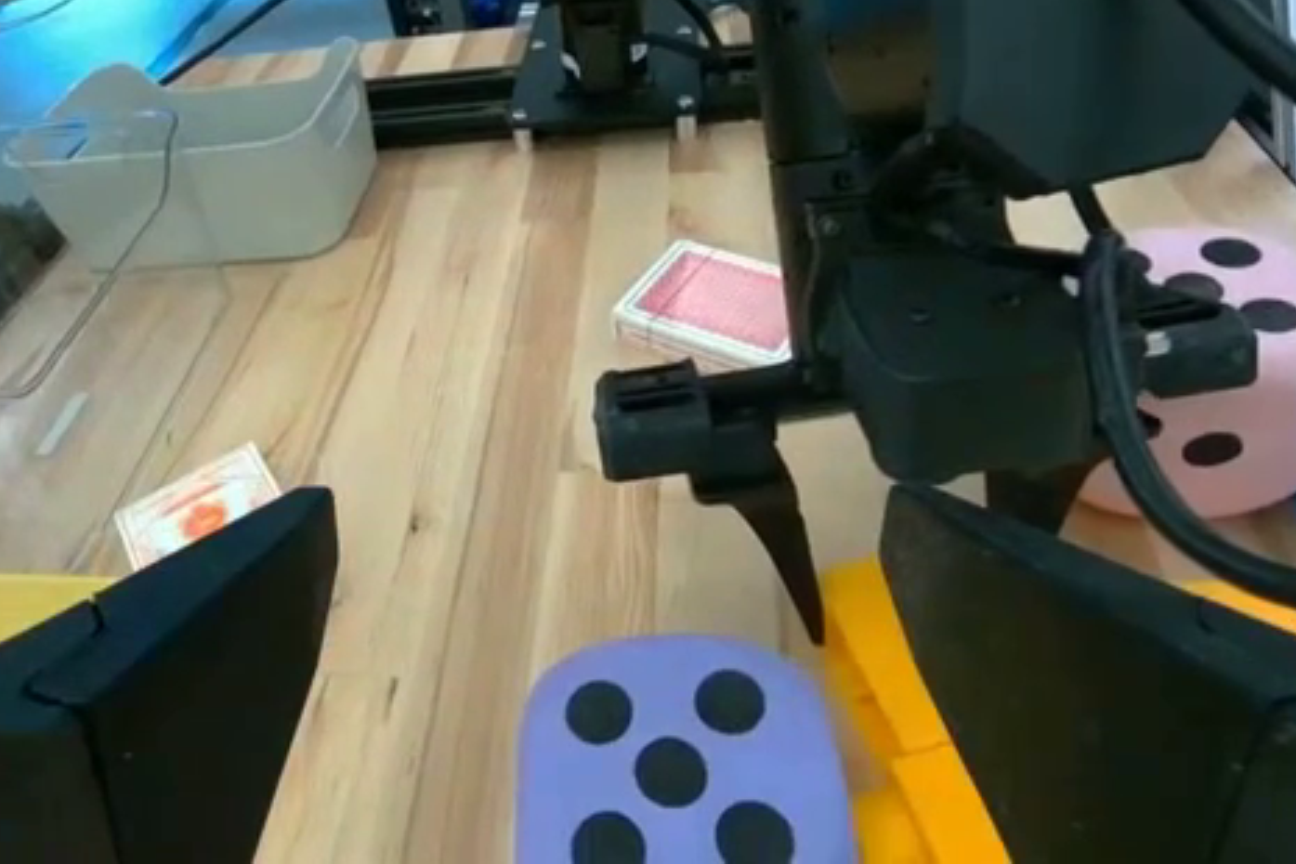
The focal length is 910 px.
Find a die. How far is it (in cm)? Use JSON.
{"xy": [681, 770], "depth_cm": 21.3}
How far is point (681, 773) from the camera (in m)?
0.212
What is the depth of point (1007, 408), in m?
0.198
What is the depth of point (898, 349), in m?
0.206
